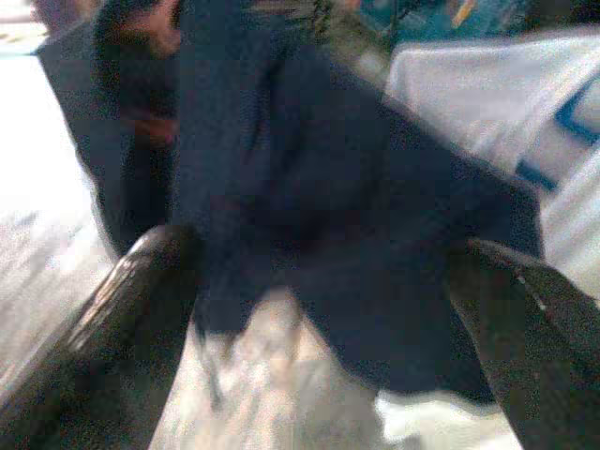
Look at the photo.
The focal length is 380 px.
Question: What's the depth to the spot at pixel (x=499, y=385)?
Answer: 81 millimetres, roughly.

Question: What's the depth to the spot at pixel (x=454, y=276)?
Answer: 100 millimetres, roughly.

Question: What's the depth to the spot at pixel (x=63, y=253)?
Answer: 1031 millimetres, roughly.

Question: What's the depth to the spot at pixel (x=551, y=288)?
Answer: 69 millimetres, roughly.

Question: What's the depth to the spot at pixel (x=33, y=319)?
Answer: 895 millimetres, roughly.

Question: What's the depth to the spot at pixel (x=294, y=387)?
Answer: 816 millimetres, roughly.

